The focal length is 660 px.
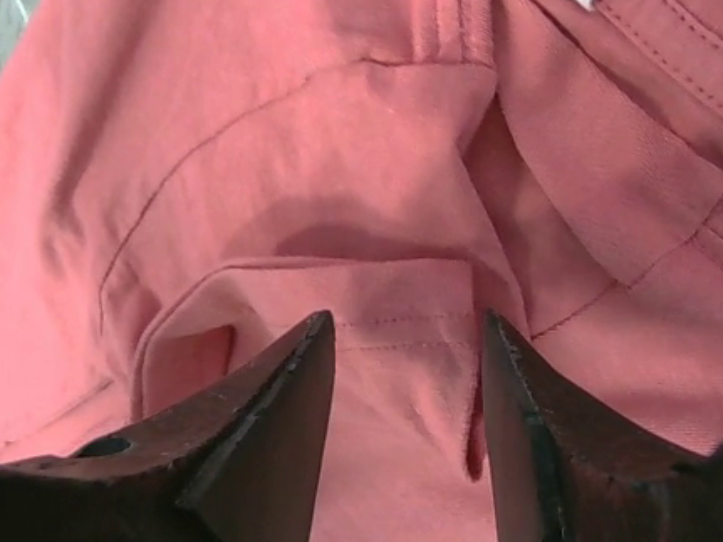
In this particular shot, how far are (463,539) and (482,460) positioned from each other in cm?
6.0

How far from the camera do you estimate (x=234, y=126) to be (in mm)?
203

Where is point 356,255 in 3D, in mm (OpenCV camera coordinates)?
(-1, -4, 176)

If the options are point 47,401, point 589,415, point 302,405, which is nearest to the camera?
point 589,415

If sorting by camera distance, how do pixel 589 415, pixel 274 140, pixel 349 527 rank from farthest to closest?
pixel 349 527 → pixel 274 140 → pixel 589 415

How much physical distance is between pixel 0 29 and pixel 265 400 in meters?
0.241

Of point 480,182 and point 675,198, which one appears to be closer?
point 675,198

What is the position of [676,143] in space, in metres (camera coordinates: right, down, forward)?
(0.065, -0.026, 0.130)

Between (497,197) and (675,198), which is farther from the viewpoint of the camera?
(497,197)

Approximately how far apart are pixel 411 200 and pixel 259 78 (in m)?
0.065

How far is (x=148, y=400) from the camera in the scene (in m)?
0.215

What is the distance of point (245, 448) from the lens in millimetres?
84

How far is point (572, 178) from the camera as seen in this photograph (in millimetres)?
142

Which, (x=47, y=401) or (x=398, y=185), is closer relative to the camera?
(x=398, y=185)

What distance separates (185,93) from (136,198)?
0.053 m

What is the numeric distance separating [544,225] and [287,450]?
0.083 metres

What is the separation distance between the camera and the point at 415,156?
0.472ft

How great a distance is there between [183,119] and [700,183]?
0.510 feet

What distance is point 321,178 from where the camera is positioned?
181 mm

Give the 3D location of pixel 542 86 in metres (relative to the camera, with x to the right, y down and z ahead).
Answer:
(0.040, -0.040, 0.140)

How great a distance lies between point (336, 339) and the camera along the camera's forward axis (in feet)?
0.544

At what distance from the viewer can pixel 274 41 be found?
0.175 m

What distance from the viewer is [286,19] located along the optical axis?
15.6 cm
